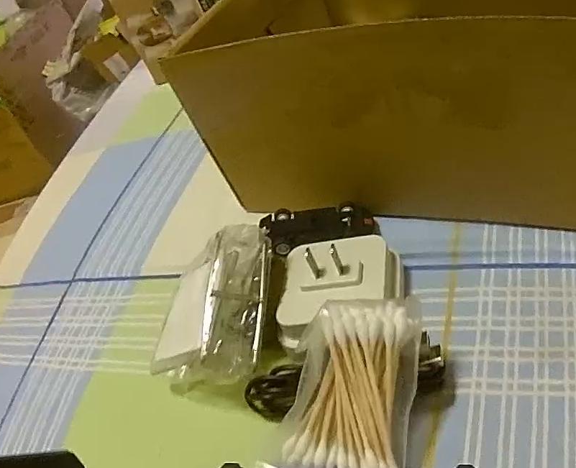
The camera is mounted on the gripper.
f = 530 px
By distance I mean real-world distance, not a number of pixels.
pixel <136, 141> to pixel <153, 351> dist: 26.3 cm
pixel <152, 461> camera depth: 25.5 cm
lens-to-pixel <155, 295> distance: 34.4 cm
